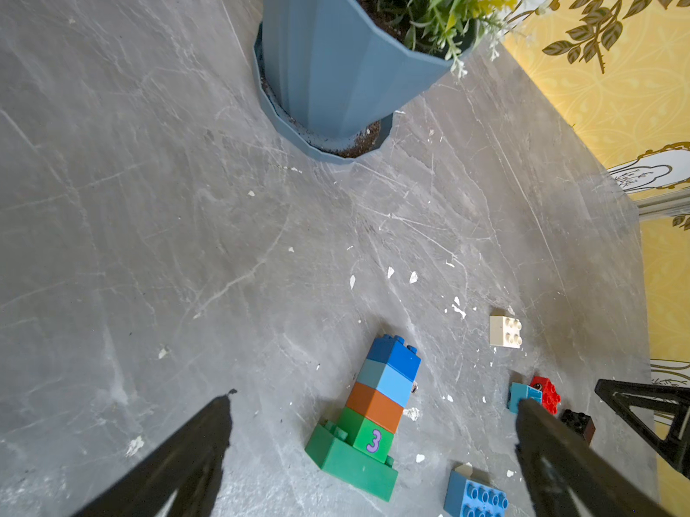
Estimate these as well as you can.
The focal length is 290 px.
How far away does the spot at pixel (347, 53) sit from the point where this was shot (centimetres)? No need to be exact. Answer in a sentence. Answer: The photo places the spot at pixel (347, 53) at a depth of 16 centimetres.
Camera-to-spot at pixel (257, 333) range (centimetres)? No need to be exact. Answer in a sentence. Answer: The estimated depth of the spot at pixel (257, 333) from the camera is 22 centimetres.
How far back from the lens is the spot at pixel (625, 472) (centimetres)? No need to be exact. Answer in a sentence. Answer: Judging by eye, the spot at pixel (625, 472) is 45 centimetres from the camera.
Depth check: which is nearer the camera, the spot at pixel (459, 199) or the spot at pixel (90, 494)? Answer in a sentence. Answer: Of the spot at pixel (459, 199) and the spot at pixel (90, 494), the shallower in depth is the spot at pixel (90, 494).
